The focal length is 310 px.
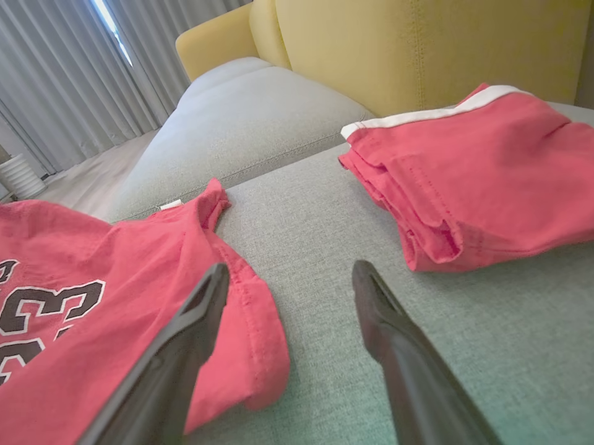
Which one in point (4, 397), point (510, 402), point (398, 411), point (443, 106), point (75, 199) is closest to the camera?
point (398, 411)

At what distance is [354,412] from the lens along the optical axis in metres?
0.118

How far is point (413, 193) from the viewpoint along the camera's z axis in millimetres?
168

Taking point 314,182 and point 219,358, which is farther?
point 314,182

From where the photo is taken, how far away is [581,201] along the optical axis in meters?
0.142

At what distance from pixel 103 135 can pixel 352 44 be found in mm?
3548

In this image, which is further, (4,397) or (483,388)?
(4,397)

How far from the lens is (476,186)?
16.1 centimetres

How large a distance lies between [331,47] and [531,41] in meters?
0.417

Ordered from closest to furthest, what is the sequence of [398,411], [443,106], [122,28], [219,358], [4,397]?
1. [398,411]
2. [219,358]
3. [4,397]
4. [443,106]
5. [122,28]

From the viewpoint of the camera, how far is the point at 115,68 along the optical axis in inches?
121.14

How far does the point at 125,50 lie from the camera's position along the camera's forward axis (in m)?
3.029

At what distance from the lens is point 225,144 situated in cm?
57.8

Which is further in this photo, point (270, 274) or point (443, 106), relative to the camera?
point (443, 106)

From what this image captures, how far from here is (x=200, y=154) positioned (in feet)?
1.903

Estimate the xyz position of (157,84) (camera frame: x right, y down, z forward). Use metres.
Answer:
(-1.455, -1.439, 3.221)

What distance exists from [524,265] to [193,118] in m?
0.892

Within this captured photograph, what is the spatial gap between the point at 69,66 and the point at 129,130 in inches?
30.11

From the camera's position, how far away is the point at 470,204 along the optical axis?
155mm

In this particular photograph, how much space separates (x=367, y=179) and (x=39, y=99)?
13.358 feet

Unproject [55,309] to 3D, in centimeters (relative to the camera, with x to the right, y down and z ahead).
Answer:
(-19.2, 6.9, 22.7)

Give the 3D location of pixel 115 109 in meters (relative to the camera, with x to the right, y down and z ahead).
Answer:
(-1.928, -1.199, 3.237)
